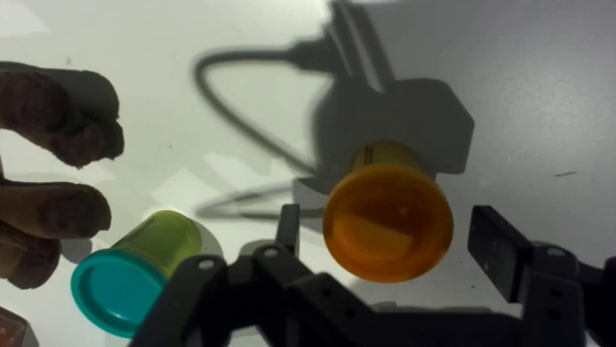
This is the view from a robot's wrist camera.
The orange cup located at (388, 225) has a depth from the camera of 155 mm.
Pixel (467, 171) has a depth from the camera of 194 mm.
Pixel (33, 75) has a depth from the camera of 172 mm.
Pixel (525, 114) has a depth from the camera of 177 mm.
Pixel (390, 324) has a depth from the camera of 83 mm.
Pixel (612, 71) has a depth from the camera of 164 mm.
